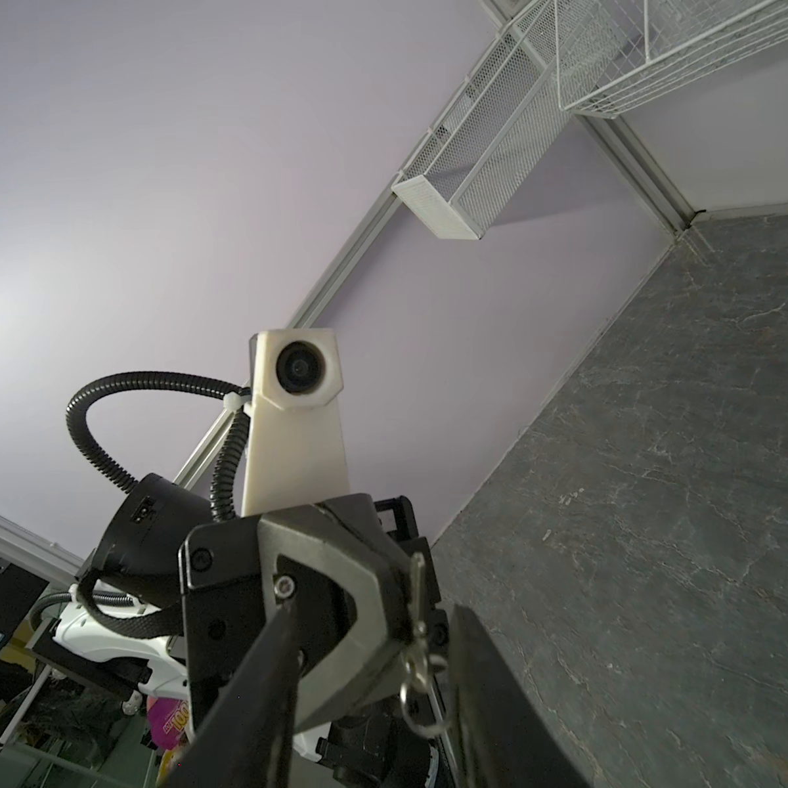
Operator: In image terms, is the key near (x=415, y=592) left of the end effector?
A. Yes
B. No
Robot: B
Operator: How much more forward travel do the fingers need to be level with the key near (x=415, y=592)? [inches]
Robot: 0.5 in
